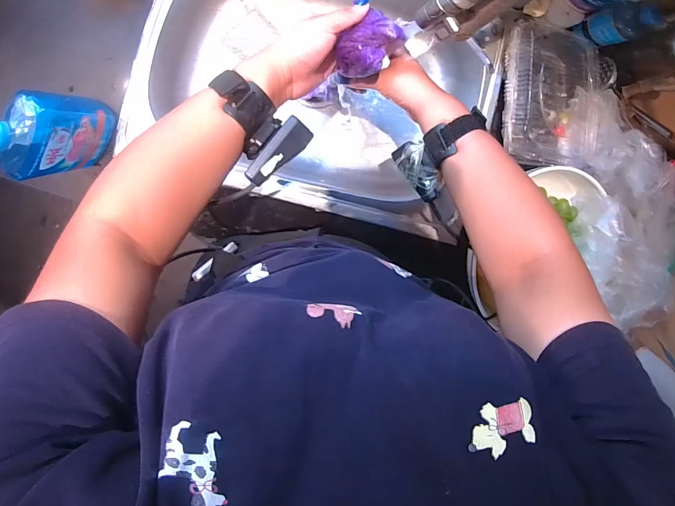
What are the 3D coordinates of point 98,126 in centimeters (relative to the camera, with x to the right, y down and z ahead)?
(-36.9, -18.5, 47.6)

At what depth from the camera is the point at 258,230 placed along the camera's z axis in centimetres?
59.0

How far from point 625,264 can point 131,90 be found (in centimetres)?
86.2

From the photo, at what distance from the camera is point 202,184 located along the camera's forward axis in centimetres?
28.7

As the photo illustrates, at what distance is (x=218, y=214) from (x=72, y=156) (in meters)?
0.259

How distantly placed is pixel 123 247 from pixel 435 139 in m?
0.299

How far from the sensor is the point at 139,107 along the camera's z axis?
20.30 inches

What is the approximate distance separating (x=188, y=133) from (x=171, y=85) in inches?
16.68

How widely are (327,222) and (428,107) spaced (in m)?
0.274

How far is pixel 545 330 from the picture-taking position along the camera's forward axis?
9.72 inches

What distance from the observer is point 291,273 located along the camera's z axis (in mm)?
321

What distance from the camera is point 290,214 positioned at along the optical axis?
58.5cm

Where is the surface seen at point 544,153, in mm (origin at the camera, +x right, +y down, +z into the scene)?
(332, -155, 530)

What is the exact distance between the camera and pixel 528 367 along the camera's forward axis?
0.214 m

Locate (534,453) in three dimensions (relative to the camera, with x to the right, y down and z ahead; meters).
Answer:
(0.099, 0.106, 0.157)

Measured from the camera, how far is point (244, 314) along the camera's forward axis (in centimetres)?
23.1

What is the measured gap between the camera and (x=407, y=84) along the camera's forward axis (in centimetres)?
36.9

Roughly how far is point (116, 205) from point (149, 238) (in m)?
0.036
